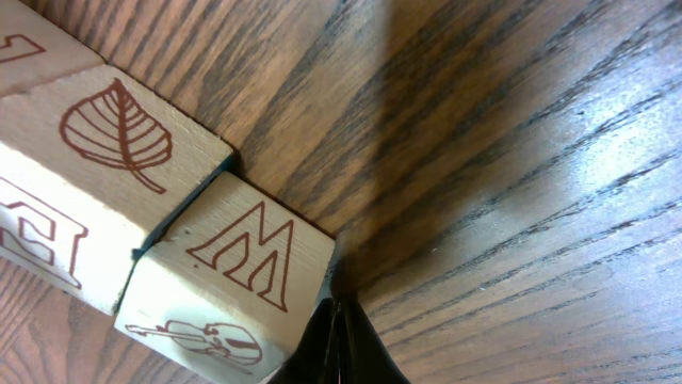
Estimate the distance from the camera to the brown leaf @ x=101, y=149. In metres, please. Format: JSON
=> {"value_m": 0.060}
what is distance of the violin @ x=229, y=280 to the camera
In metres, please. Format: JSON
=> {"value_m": 0.063}
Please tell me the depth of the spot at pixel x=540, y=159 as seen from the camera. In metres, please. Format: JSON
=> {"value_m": 0.061}
